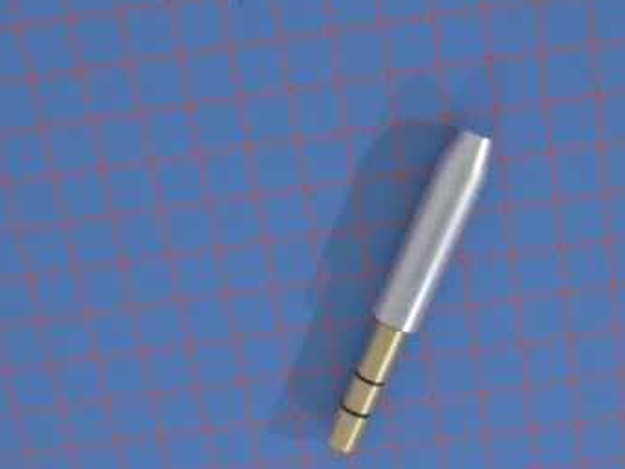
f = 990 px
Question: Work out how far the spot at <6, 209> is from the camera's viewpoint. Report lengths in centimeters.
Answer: Looks like 19.8 cm.

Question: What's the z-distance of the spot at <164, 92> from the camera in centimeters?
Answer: That's 19.0 cm.

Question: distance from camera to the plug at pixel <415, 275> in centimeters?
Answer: I'd say 18.8 cm.

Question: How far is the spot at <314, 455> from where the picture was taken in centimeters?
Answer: Estimated at 20.9 cm.

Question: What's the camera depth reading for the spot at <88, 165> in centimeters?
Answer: Approximately 19.5 cm.

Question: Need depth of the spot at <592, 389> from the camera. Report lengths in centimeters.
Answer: Roughly 20.2 cm from the viewpoint.

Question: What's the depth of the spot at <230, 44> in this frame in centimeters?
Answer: Close to 18.8 cm.

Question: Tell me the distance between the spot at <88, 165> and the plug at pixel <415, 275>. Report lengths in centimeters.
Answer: The distance is about 6.7 cm.

